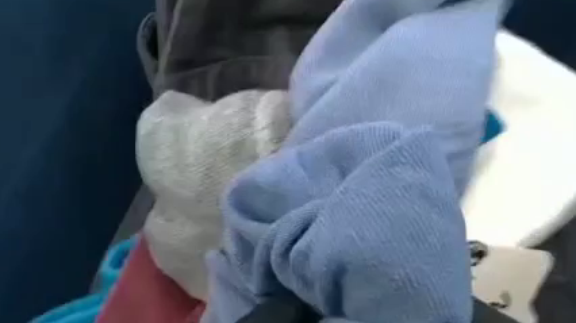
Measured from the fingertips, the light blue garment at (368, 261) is 0.04 metres away.
